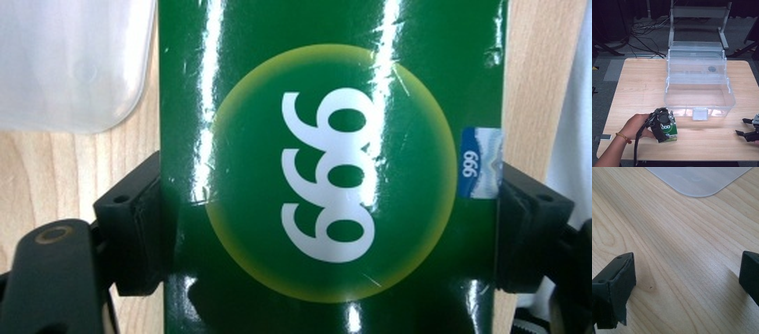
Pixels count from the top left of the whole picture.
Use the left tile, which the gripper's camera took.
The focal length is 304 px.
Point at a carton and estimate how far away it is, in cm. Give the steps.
Position in the image: (329, 83)
Opposite edges: (162, 166), (500, 166)
Apparent size = 500 - 162 = 338 px
Physical size ≈ 8.0 cm
Distance = focal length × physical size / apparent size = 304 × 8.0 / 338 = 7.2 cm
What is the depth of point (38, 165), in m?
0.142
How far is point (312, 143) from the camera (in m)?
0.070
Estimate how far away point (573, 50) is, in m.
0.137
